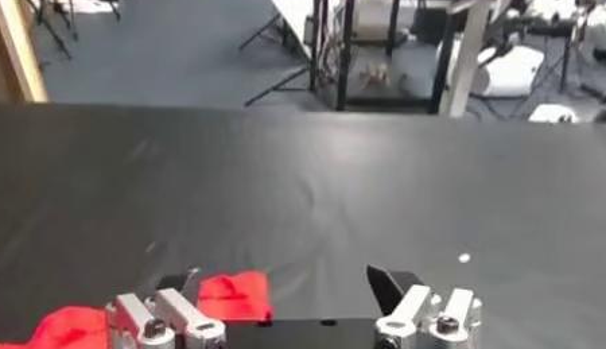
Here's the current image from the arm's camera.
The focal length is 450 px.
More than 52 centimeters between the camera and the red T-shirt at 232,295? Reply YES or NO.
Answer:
NO.
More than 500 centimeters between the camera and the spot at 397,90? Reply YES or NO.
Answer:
NO.
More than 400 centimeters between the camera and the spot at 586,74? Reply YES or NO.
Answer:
NO.
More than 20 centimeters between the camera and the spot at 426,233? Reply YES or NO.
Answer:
YES.
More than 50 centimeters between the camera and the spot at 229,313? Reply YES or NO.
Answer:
NO.
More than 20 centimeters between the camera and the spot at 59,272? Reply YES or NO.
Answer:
YES.
